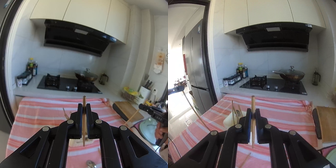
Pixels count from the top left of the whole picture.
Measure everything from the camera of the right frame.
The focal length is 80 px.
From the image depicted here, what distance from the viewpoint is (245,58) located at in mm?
1304

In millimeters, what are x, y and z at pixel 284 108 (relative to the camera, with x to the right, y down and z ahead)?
(262, 194, 575)

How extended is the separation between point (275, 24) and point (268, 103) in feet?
2.63

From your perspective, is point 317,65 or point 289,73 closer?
point 289,73

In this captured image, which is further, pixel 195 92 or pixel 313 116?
pixel 195 92

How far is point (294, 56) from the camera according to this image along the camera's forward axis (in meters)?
0.97

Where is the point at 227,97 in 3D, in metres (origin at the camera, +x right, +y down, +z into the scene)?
(-0.262, 0.145, 0.821)

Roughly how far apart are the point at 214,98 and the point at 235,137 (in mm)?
1044

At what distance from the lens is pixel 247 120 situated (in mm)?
85

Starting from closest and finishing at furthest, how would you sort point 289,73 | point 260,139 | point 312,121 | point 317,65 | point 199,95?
1. point 260,139
2. point 312,121
3. point 289,73
4. point 317,65
5. point 199,95

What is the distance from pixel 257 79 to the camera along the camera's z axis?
3.335 feet

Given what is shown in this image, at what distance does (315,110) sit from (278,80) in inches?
26.95

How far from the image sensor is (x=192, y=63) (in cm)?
101.7

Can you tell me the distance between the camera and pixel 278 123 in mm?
443

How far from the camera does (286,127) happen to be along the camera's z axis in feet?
1.31

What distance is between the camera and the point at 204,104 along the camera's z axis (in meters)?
1.22

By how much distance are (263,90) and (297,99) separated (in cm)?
35.3
